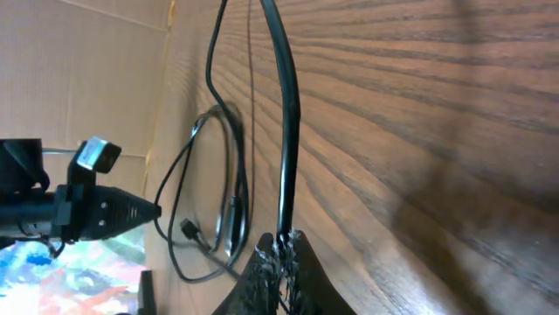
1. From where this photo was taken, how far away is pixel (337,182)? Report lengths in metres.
0.13
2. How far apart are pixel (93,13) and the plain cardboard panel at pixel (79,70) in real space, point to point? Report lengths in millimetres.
153
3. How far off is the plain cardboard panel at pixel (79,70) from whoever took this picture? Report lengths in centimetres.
76
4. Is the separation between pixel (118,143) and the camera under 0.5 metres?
no
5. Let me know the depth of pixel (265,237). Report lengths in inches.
3
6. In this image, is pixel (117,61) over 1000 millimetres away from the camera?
no
